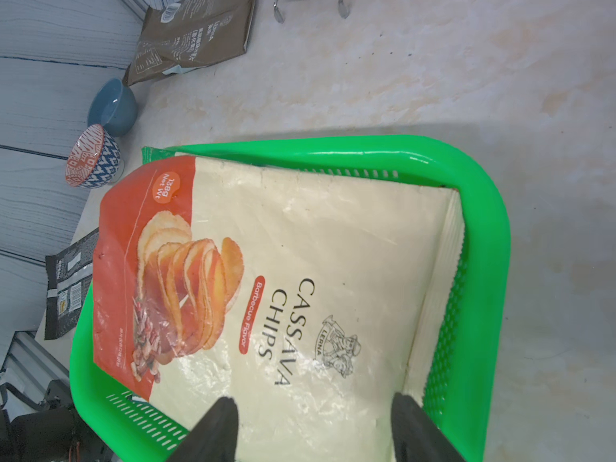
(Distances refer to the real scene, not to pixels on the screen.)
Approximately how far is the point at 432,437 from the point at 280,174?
16.6 centimetres

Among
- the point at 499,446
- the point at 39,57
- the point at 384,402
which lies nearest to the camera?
the point at 384,402

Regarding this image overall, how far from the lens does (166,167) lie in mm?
238

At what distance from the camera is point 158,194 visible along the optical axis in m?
0.231

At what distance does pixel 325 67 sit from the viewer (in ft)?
1.158

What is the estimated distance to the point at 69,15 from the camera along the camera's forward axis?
57.3 cm

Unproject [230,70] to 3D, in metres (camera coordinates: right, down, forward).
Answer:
(-0.124, -0.237, 0.450)

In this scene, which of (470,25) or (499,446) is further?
(470,25)

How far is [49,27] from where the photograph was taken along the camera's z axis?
552 millimetres

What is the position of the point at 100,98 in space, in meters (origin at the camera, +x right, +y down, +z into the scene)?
(-0.422, -0.249, 0.575)

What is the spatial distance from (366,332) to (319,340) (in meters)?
0.029

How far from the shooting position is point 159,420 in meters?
0.233

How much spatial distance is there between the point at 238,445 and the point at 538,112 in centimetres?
33.1

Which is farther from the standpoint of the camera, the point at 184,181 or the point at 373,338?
the point at 184,181

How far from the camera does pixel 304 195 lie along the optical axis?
186 millimetres

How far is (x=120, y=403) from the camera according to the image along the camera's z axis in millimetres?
254

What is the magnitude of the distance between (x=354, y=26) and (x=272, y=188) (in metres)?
0.270

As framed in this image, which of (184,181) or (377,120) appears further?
(377,120)

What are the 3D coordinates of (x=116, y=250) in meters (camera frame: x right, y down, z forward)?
(-0.169, 0.017, 0.242)

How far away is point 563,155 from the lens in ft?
0.689

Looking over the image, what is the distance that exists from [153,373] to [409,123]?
1.032 feet

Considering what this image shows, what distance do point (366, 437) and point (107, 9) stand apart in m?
0.859

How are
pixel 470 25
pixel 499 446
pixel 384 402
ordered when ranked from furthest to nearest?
pixel 470 25, pixel 499 446, pixel 384 402
